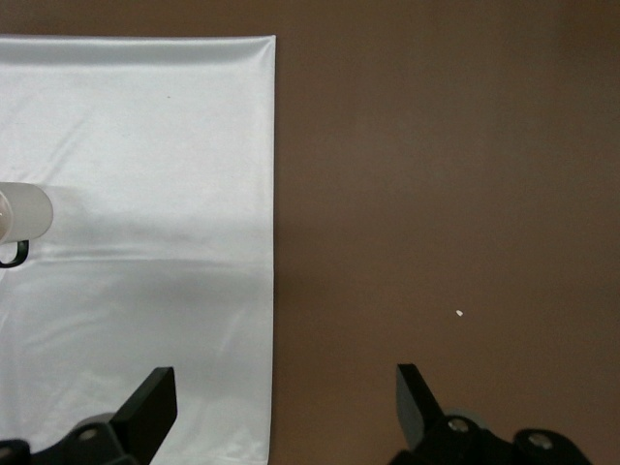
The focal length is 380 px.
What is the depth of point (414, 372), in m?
0.139
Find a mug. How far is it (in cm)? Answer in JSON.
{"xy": [25, 210], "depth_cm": 51.6}
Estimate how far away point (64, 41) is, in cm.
54.5
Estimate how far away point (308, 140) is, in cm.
55.9
